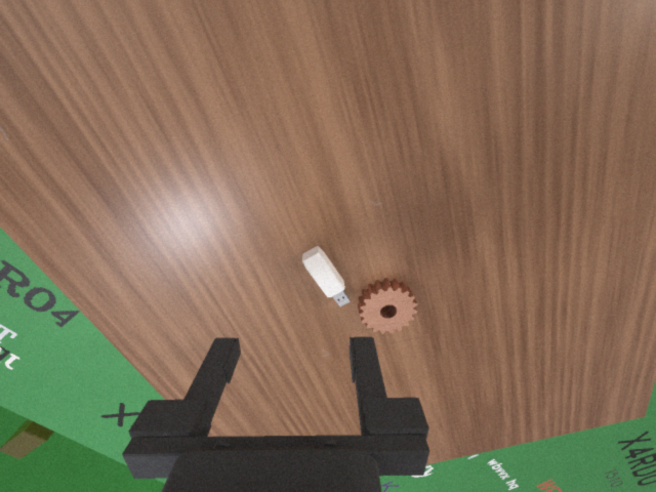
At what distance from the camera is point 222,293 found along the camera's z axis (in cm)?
19.2

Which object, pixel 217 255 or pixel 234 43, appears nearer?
pixel 234 43

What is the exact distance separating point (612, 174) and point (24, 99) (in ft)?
1.064

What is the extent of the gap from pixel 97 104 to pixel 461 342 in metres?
0.281

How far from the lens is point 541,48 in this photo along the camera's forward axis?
0.135 metres

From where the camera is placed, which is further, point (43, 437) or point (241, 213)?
point (43, 437)

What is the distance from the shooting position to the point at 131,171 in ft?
0.505

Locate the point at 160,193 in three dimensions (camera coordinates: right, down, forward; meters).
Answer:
(-0.098, -0.031, 0.160)

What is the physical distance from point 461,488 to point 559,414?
0.152 metres

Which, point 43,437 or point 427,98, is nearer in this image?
point 427,98

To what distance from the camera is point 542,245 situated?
18.4cm

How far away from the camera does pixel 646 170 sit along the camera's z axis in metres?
0.164

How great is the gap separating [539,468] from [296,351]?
329 mm

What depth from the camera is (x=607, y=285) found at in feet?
0.657

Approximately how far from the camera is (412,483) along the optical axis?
31.6 centimetres

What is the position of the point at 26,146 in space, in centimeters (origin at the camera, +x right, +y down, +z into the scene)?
(-16.1, -5.3, 14.6)

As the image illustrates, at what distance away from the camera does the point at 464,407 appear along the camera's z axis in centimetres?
25.7
